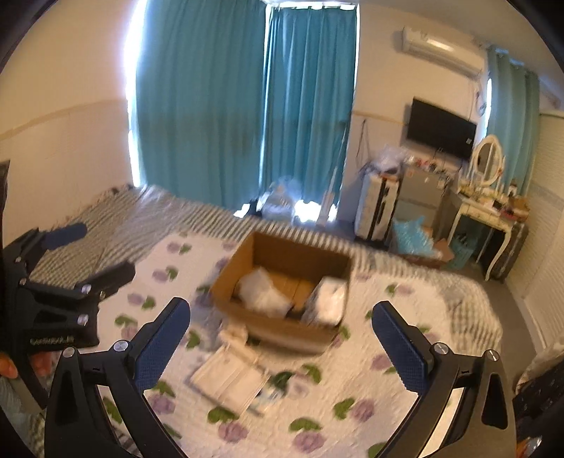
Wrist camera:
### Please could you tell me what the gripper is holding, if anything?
Nothing; it looks empty.

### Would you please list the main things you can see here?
There is an open brown box with plastic-wrapped items in it, a few small items beside it, a floral bed cover, blue-green curtains, a TV, an air conditioner, a dressing table with a mirror, and black robot parts.

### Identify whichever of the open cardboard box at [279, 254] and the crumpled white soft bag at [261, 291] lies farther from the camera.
The farther one is the open cardboard box.

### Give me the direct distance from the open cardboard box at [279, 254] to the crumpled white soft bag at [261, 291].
Approximately 0.11 m.

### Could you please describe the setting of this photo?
It is a bedroom, seen from over a bed with a floral-patterned cover.

